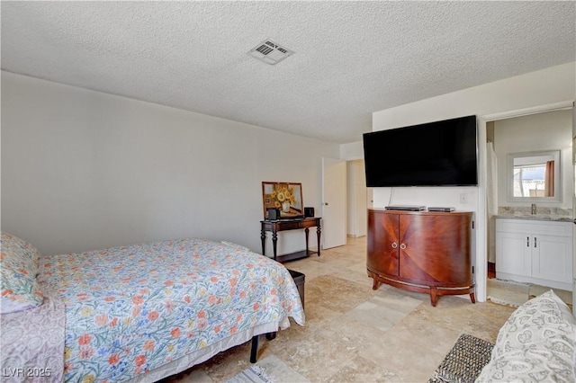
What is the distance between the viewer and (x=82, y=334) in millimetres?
1197

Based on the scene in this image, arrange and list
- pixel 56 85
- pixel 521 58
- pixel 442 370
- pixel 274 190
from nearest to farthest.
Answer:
pixel 442 370
pixel 521 58
pixel 56 85
pixel 274 190

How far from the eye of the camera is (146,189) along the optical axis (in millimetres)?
3303

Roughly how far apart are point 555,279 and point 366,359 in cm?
293

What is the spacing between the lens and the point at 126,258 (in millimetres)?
2203

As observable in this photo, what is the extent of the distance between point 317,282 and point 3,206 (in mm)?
3448

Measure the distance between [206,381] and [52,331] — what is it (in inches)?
39.2

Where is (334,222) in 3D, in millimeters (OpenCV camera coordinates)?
(1018, 682, 5754)

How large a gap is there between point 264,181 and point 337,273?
1.95m

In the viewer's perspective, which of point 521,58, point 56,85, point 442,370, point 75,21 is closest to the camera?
point 442,370

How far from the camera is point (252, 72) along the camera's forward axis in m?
2.51

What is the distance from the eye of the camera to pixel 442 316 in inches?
103

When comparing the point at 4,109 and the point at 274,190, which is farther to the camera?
the point at 274,190

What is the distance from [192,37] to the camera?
6.34 feet

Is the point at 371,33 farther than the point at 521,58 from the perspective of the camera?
No

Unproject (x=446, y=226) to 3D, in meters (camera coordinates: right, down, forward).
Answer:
(1.67, 0.36, 2.76)

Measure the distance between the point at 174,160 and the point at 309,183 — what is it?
107 inches

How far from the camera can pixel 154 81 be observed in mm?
2699

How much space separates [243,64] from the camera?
2346mm

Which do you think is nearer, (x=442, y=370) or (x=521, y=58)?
(x=442, y=370)

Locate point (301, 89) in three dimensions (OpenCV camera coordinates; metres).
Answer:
(0.15, -1.14, 2.92)

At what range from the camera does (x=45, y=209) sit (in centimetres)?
266

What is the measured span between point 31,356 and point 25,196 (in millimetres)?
2208
